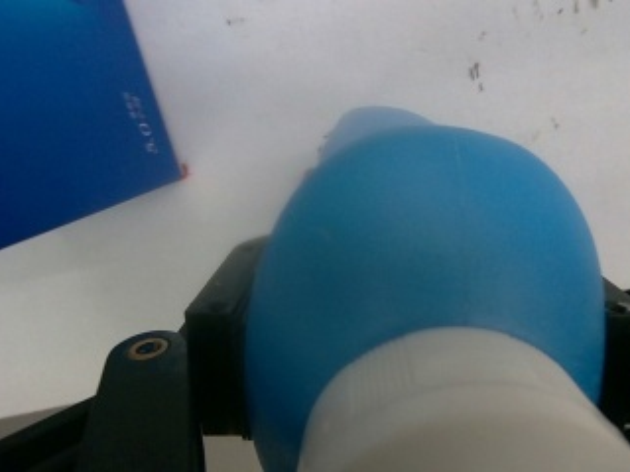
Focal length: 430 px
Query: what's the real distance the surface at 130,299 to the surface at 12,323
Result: Somewhere around 0.090 m.
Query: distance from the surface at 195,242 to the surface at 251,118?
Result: Looks like 0.090 m.
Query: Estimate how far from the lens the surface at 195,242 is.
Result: 0.291 m or so.
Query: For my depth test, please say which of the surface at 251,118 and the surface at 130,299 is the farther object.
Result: I'd go with the surface at 130,299.
